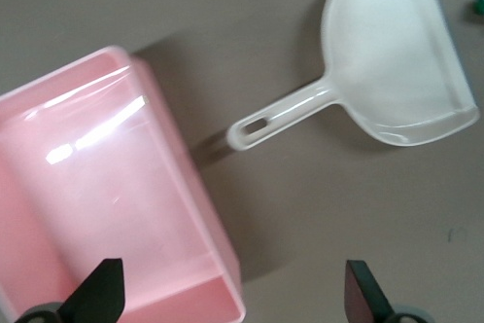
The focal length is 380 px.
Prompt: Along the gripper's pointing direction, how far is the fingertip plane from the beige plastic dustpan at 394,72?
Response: 30.5 cm

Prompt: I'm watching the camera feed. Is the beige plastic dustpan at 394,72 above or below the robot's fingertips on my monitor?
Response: above

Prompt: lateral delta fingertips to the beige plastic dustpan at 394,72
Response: 17.6 cm to the right

